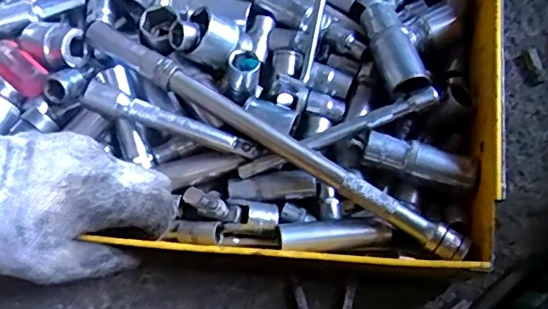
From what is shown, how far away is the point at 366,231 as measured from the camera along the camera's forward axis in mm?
386

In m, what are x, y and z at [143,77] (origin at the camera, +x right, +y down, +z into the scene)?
(-0.100, -0.059, 0.429)

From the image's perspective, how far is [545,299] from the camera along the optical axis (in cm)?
35.4

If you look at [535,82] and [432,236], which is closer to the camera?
[432,236]

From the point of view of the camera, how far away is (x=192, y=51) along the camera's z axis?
1.390ft

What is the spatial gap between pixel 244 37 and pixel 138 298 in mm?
209

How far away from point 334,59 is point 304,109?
51mm

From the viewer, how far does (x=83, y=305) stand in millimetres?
400

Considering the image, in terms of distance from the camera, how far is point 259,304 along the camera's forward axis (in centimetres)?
39.4

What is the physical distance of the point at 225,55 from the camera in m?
0.429

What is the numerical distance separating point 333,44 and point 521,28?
0.163 metres

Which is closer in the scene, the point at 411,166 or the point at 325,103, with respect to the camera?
the point at 411,166

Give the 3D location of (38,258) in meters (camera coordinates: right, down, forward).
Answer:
(-0.134, 0.059, 0.321)

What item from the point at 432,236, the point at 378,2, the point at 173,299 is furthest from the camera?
the point at 378,2

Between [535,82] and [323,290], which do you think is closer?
[323,290]

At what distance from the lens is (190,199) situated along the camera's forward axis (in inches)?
16.08

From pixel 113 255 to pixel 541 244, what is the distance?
0.296 metres

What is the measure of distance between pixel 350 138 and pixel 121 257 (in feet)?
0.590

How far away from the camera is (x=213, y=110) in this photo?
1.323 ft

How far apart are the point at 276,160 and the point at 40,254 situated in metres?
0.166

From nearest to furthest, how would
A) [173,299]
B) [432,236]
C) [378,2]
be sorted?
[432,236] < [173,299] < [378,2]

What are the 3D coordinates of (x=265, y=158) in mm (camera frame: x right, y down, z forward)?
(-6, 3, 403)

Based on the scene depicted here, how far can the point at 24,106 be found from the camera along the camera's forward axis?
0.422 m
